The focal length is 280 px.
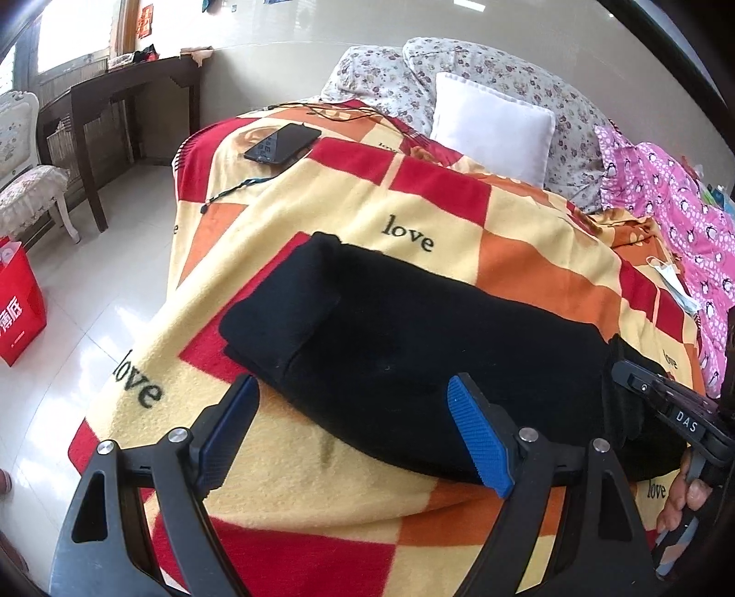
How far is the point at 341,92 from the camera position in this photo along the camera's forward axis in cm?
81.9

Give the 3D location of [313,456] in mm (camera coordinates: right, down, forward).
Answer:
(-22, 85, 138)

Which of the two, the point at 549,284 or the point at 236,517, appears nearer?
the point at 236,517

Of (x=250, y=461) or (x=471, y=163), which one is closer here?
(x=250, y=461)

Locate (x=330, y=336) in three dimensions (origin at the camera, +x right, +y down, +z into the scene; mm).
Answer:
(-12, 19, 148)

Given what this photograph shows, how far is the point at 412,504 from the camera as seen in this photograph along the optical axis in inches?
4.53

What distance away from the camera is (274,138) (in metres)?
0.441

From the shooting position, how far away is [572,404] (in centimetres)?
15.5

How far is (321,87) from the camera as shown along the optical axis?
1.070 metres

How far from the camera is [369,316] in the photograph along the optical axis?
0.175 m

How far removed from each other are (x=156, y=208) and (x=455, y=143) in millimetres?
1422

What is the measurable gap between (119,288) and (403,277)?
3.683 ft

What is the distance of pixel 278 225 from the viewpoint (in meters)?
0.257

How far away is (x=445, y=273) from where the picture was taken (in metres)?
0.254

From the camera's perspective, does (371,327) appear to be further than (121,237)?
No

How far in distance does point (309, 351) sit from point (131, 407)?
0.409 ft

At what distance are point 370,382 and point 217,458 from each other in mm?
90

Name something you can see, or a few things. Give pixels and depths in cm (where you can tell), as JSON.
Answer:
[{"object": "black pants", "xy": [414, 358], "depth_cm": 16.6}, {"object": "face mask", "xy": [673, 280]}, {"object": "phone", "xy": [283, 143], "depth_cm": 43.6}, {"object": "white pillow", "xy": [494, 126], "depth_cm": 62.6}, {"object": "red bag", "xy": [19, 312]}]
